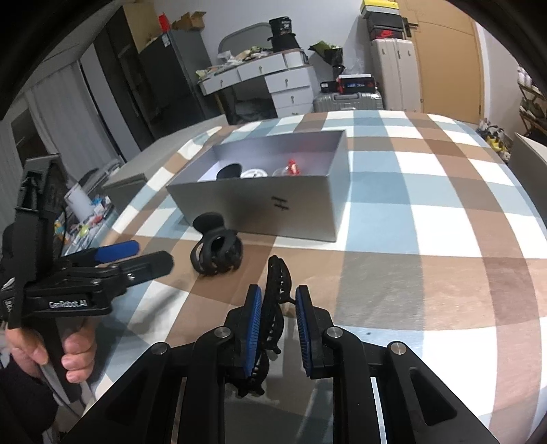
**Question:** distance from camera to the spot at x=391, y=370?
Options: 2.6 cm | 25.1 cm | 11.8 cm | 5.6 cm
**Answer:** 5.6 cm

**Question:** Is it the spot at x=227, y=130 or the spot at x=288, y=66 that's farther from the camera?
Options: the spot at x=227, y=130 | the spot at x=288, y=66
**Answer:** the spot at x=288, y=66

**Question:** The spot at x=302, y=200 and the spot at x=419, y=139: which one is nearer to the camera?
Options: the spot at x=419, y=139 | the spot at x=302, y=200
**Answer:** the spot at x=302, y=200

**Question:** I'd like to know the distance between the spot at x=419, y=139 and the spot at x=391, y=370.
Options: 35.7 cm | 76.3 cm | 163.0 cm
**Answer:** 35.7 cm

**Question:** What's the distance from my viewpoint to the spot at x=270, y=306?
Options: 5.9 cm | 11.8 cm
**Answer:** 11.8 cm

